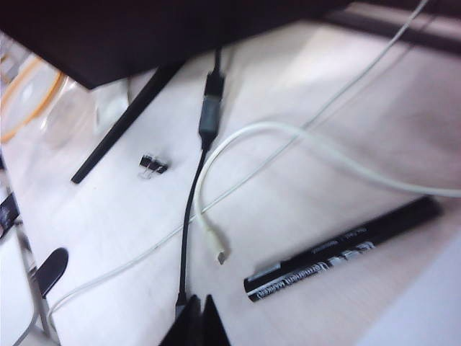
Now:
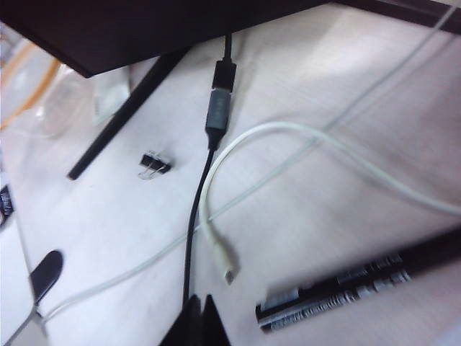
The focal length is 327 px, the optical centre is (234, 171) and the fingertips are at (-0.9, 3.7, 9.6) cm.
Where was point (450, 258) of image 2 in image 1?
[406, 226]
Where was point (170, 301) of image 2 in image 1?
[168, 284]
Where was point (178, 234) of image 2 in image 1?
[175, 226]
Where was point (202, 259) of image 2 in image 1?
[197, 246]
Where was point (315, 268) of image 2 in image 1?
[295, 244]
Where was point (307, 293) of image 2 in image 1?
[288, 264]
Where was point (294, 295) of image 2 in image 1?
[276, 267]
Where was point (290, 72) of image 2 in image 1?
[273, 81]
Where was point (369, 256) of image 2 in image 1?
[340, 230]
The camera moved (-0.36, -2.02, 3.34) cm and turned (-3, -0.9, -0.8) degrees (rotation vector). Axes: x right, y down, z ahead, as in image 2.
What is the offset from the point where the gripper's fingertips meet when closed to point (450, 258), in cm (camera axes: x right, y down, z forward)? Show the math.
Same point in image 1: (406, 226)
Lens distortion: small
Corrected for the turn = (406, 226) rotated by (3, 0.9, 0.8) degrees = (411, 211)
Parallax in y = 211 - 258 = -47 px
Pixels from centre = 211 - 171 = 40 px
Depth = (focal length * move down - pixels from centre * move ahead) / parallax = (327 * (-2.02) - 40 * 3.34) / (-47) = (-660.54 - 133.6) / (-47) = -794.14 / (-47) = 16.9 cm
Right of the camera = (x - centre x) * depth / focal length = (450 - 234) * 16.9 / 327 = 11.2 cm
Down from the camera = (y - centre y) * depth / focal length = (258 - 171) * 16.9 / 327 = 4.5 cm
From the fingertips = (right, down, depth) - fingertips = (11.2, 4.5, 16.9) - (-0.9, 3.7, 9.6) = (12.1, 0.8, 7.3) cm
Between the fingers? no
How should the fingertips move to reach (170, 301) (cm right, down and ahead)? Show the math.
Same point in image 1: (168, 284)
Lens distortion: small
Corrected for the turn = (168, 284) rotated by (3, 0.9, 0.8) degrees = (173, 264)
Parallax in y = 264 - 301 = -37 px
Pixels from centre = 264 - 171 = 93 px
Depth = (focal length * move down - pixels from centre * move ahead) / parallax = (327 * (-2.02) - 93 * 3.34) / (-37) = (-660.54 - 310.62) / (-37) = -971.16 / (-37) = 26.2 cm
Right of the camera = (x - centre x) * depth / focal length = (170 - 234) * 26.2 / 327 = -5.1 cm
Down from the camera = (y - centre y) * depth / focal length = (301 - 171) * 26.2 / 327 = 10.4 cm
From the fingertips = (right, down, depth) - fingertips = (-5.1, 10.4, 26.2) - (-0.9, 3.7, 9.6) = (-4.2, 6.7, 16.6) cm
Between the fingers? no
